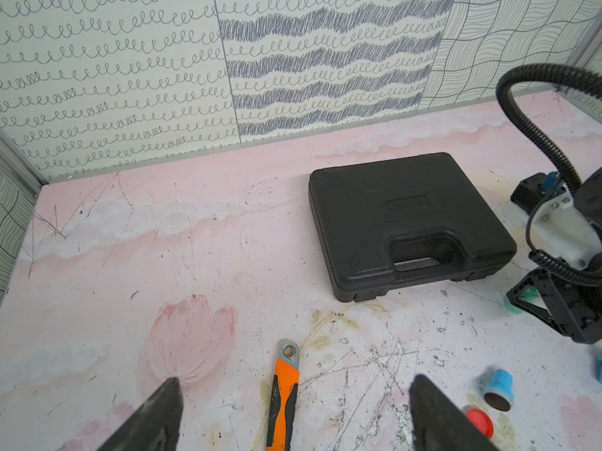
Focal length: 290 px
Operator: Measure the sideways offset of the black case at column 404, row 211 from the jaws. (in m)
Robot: right by 0.145
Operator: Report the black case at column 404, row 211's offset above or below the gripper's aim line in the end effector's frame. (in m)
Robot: down by 0.061
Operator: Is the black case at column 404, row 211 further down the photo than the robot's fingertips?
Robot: no
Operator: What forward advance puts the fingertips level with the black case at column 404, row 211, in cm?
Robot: 28.9
